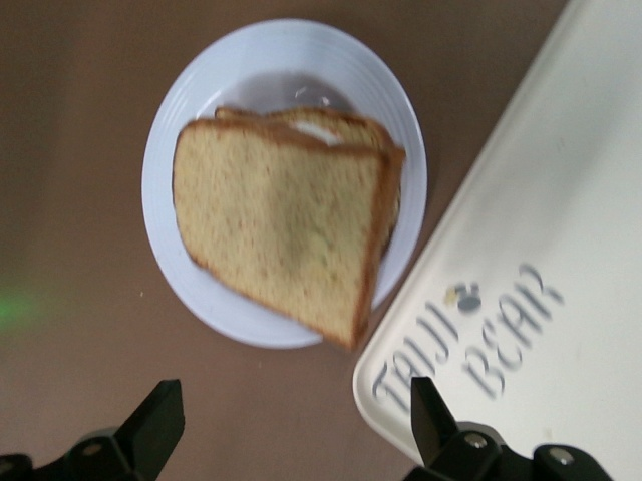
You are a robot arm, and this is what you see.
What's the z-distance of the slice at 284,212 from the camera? I'd estimate 218 mm.
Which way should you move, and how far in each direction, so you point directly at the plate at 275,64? You'd go 21 mm left and 169 mm up.
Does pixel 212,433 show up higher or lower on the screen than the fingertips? Pixel 212,433 is lower in the photo.
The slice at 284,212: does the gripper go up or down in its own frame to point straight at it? Go up.
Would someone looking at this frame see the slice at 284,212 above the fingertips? Yes.
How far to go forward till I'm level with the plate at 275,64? That'd be 122 mm.
